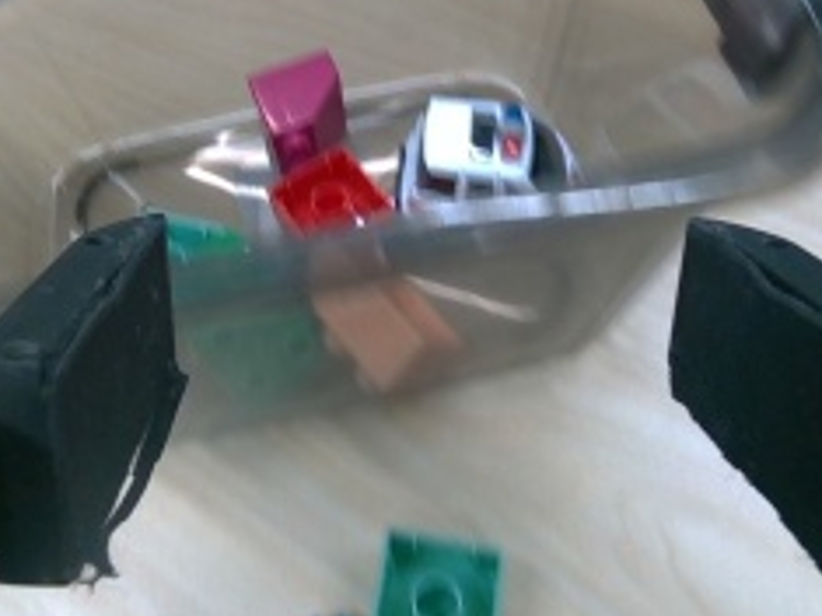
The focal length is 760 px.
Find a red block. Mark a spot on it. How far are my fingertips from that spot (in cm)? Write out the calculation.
Where the fingertips would meet: pixel (415, 257), depth ≈ 11.2 cm
Red block: pixel (327, 197), depth ≈ 26.3 cm
Ahead = object depth - fingertip depth = 26.3 - 11.2 = 15.1 cm
Right of the fingertips ≈ -1.9 cm
Down from the fingertips ≈ -1.2 cm
Distance = √(ahead² + right² + down²) = √(15.1² + (-1.9)² + (-1.2)²) = 15.3 cm
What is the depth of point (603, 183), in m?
0.13
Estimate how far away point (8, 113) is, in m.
0.29
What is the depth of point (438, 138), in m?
0.25
